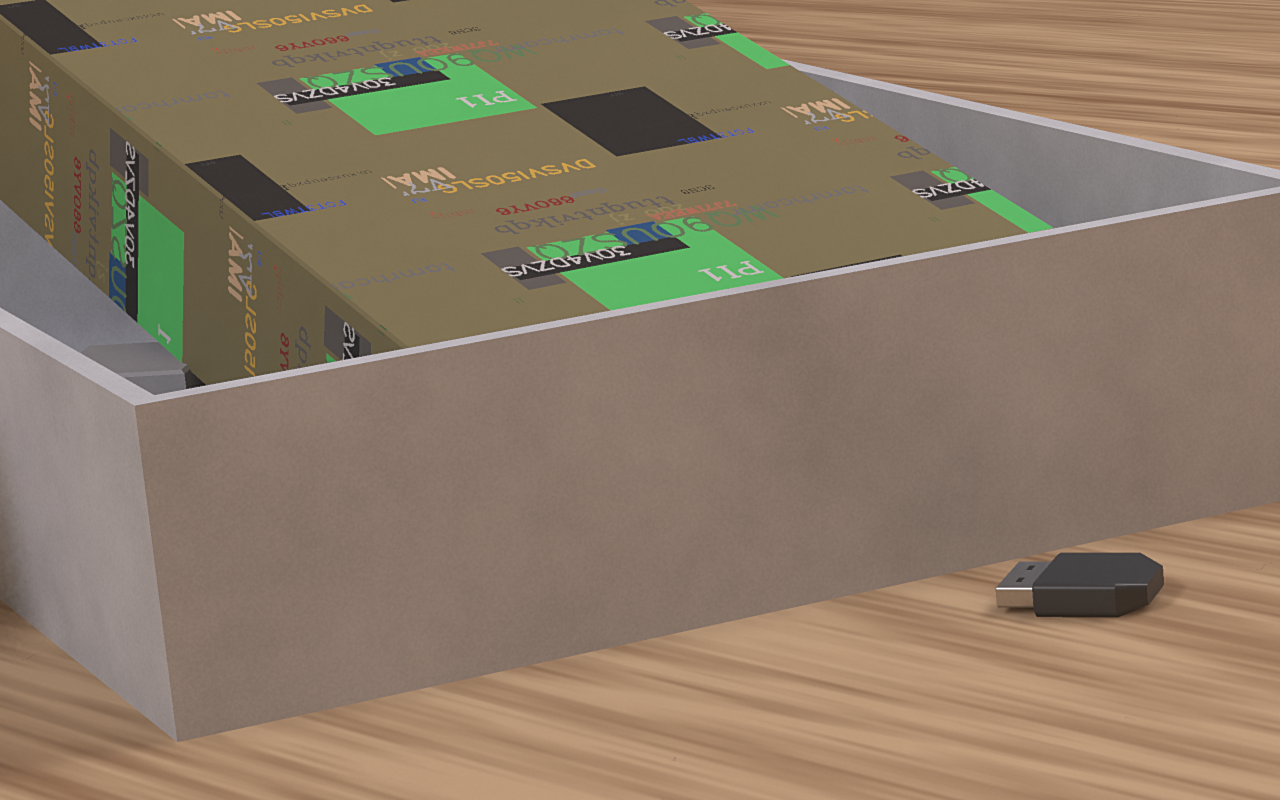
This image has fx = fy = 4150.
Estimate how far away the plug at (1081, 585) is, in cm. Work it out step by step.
Real span ≈ 3.7 cm
Edge pixels: (998, 585), (1163, 585)
Span in pixels = 1163 - 998 = 165 px
Depth = focal length × real span / span in pixels = 4150 × 3.7 / 165 = 93.1 cm
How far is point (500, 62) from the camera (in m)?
1.137
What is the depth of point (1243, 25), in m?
1.732
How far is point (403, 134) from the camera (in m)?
1.086
